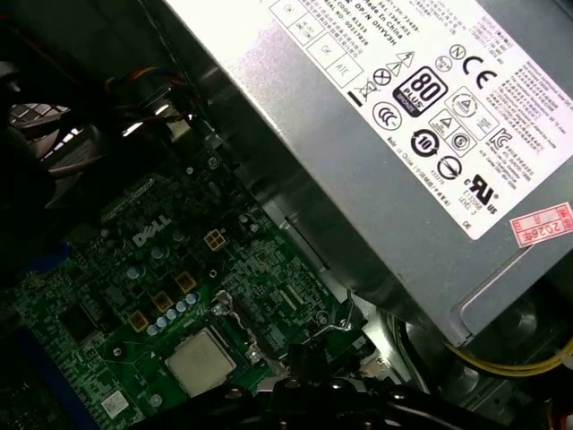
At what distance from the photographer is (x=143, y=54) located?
0.15 metres

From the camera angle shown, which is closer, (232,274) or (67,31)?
(67,31)

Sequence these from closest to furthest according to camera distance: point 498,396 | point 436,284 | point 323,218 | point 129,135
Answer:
1. point 436,284
2. point 323,218
3. point 129,135
4. point 498,396

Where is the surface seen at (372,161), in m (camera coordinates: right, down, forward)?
(0.021, -0.014, 0.085)

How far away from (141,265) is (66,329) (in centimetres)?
6.0

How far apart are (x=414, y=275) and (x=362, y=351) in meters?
0.14

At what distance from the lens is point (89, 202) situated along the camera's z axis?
0.569ft

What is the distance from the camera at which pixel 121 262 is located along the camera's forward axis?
0.22 m

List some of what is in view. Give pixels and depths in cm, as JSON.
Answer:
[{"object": "cpu", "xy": [199, 361], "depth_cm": 21.0}, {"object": "board", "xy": [260, 283], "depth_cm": 22.2}, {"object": "big grey power supply", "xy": [404, 135], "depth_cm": 8.5}]

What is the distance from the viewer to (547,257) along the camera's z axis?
0.269ft

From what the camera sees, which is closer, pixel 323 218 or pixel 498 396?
pixel 323 218

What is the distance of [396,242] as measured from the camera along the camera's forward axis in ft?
0.27

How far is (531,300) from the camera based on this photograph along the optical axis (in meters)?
0.23

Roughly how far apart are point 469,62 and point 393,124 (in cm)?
2.5

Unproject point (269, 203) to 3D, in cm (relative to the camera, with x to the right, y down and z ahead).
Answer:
(-1.2, -1.0, 23.5)

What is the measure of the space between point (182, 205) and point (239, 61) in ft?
0.50

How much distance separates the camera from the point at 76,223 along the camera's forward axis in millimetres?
178

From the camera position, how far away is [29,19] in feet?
0.38
